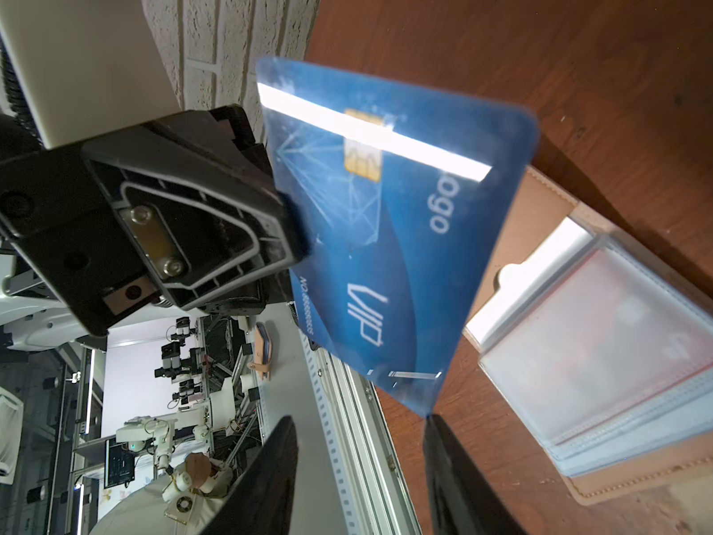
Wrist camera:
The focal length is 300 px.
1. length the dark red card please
9.8 centimeters
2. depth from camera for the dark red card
14.0 centimeters
